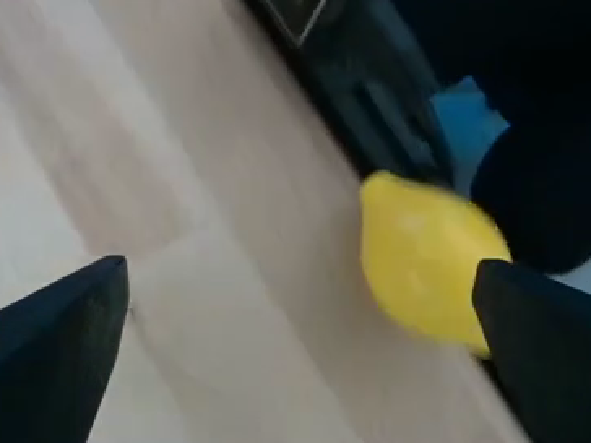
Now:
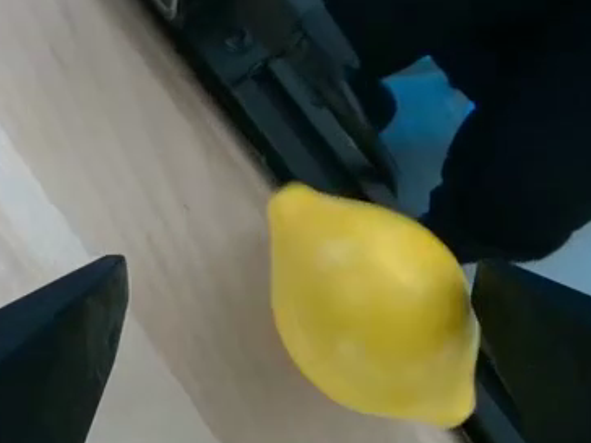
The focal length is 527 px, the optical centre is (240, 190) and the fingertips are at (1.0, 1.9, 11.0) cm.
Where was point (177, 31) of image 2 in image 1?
[295, 55]
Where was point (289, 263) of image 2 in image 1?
[380, 228]
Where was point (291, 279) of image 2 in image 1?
[378, 242]
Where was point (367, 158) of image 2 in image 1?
[433, 157]
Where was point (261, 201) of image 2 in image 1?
[351, 186]
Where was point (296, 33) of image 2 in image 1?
[395, 64]
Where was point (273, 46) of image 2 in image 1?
[374, 72]
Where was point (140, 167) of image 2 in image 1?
[262, 154]
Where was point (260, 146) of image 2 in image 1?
[351, 144]
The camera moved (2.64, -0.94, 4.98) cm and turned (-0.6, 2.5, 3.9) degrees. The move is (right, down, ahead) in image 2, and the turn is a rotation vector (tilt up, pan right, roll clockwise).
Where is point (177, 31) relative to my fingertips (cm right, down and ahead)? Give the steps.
In image 1: (295, 55)
Lens distortion: small
With the camera's turn undone = (295, 55) rotated by (0.6, -2.5, -3.9) degrees = (263, 47)
Parallax in x = 263 − 177 = 86 px
Pixels from centre = 263 − 240 = 23 px
Depth = (focal length × move right − pixels from centre × move ahead) ÷ parallax = (527 × 2.64 − 23 × 4.98) ÷ 86 = (1391.28 − 114.54) ÷ 86 = 1276.74 ÷ 86 = 14.8 cm
Right of the camera = (x − centre x) × depth ÷ focal length = (177 − 240) × 14.8 ÷ 527 = -1.8 cm
Down from the camera = (y − centre y) × depth ÷ focal length = (31 − 190) × 14.8 ÷ 527 = -4.5 cm
From the fingertips = (right, down, depth) − fingertips = (-1.8, -4.5, 14.8) − (1.0, 1.9, 11.0) = (-2.8, -6.4, 3.8) cm
Between the fingers? no
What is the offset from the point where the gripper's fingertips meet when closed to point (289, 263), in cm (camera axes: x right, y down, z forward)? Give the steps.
In image 1: (380, 228)
Lens distortion: small
With the camera's turn undone = (380, 228) rotated by (0.6, -2.5, -3.9) degrees = (358, 213)
Parallax in x = 358 − 289 = 69 px
Pixels from centre = 358 − 240 = 118 px
Depth = (focal length × move right − pixels from centre × move ahead) ÷ parallax = (527 × 2.64 − 118 × 4.98) ÷ 69 = (1391.28 − 587.64) ÷ 69 = 803.64 ÷ 69 = 11.6 cm
Right of the camera = (x − centre x) × depth ÷ focal length = (289 − 240) × 11.6 ÷ 527 = 1.1 cm
Down from the camera = (y − centre y) × depth ÷ focal length = (263 − 190) × 11.6 ÷ 527 = 1.6 cm
From the fingertips = (right, down, depth) − fingertips = (1.1, 1.6, 11.6) − (1.0, 1.9, 11.0) = (0.1, -0.3, 0.6) cm
Between the fingers? maybe
